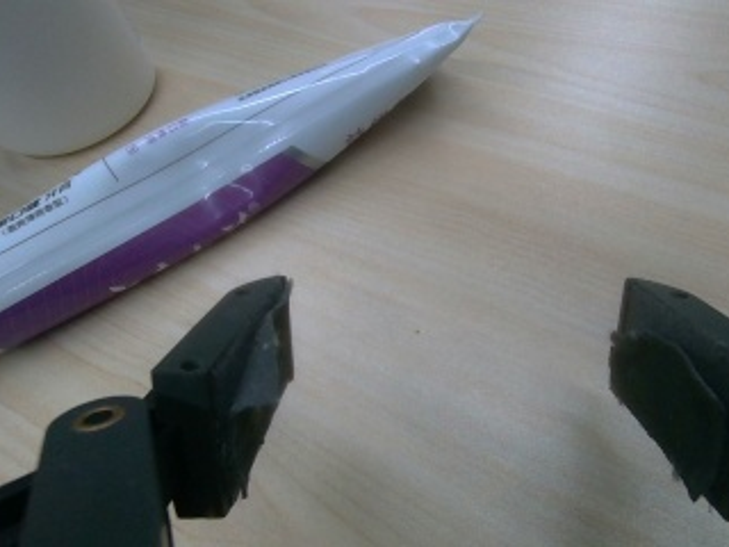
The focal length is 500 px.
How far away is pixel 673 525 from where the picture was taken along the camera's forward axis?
0.329 feet

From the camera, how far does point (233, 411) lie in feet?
0.231

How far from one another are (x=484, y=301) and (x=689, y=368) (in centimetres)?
7.2

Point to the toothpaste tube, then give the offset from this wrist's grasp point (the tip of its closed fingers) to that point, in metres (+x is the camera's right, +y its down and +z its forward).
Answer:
(151,217), offset (-0.080, -0.023, 0.039)

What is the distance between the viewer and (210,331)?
0.076m

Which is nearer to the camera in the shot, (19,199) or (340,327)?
(340,327)

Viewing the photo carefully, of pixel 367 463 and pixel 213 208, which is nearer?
pixel 367 463

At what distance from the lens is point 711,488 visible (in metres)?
0.063

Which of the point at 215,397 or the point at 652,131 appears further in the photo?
the point at 652,131

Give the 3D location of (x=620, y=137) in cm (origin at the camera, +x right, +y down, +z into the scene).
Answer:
(8.6, -4.6, 15.9)

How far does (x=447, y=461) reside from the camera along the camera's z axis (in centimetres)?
11.7

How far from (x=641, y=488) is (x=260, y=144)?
0.446 ft

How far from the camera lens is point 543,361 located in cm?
12.5

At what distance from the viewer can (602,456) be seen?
0.361 feet

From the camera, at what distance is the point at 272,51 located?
222 millimetres

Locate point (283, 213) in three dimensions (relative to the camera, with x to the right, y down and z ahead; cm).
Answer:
(-2.7, -2.0, 16.9)

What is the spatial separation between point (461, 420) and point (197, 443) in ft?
0.237

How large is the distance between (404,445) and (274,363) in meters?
0.051
